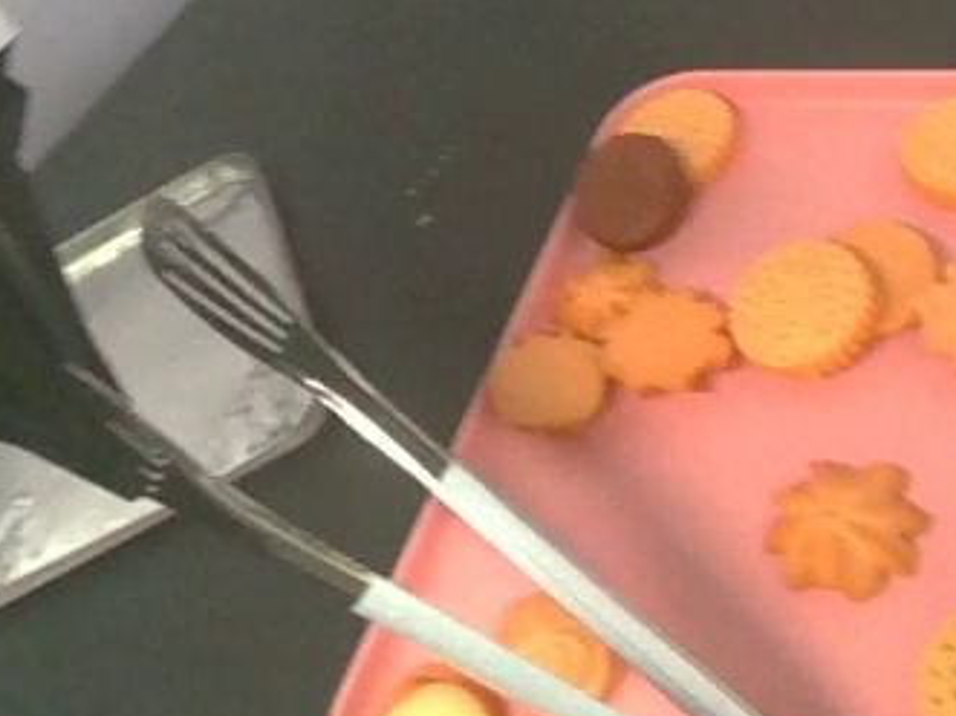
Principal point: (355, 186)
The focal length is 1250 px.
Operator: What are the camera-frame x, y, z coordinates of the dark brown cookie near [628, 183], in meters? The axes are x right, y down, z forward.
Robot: 0.100, -0.001, 0.459
